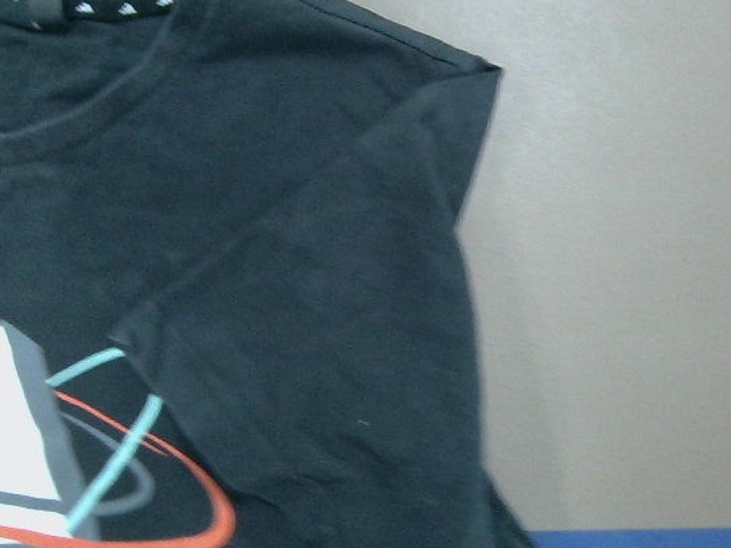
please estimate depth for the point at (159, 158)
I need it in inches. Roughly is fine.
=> Approx. 12 inches.
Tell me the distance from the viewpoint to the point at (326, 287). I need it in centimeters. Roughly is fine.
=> Approx. 30 centimeters.
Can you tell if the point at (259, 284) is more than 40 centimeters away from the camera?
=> No.
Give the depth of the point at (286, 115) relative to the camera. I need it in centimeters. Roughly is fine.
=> Approx. 31 centimeters.
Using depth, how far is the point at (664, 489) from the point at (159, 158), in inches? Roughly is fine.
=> Approx. 11 inches.
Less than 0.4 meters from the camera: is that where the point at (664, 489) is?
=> Yes.
